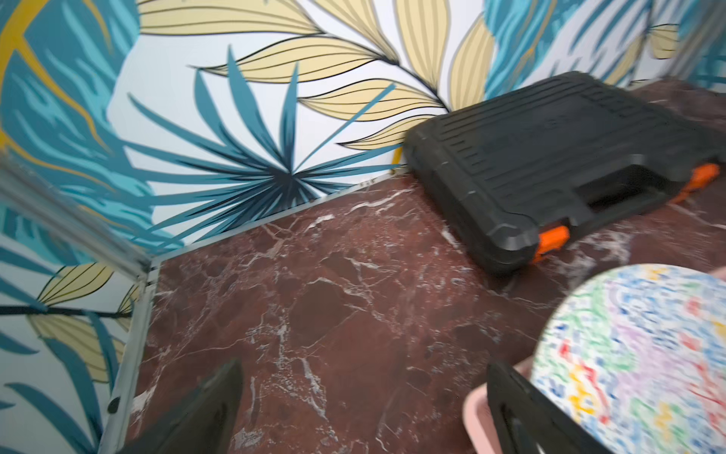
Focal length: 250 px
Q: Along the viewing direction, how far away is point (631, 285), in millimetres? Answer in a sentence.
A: The range from the camera to point (631, 285) is 215 mm.
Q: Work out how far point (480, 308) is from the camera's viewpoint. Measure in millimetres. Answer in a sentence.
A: The distance from the camera to point (480, 308) is 326 mm.
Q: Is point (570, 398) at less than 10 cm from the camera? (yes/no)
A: no
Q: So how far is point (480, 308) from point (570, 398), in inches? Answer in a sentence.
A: The real-world distance between point (480, 308) and point (570, 398) is approximately 5.0 in.
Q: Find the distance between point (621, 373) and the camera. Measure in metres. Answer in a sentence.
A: From the viewpoint of this photo, point (621, 373) is 0.203 m away.
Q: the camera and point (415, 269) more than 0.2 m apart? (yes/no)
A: yes
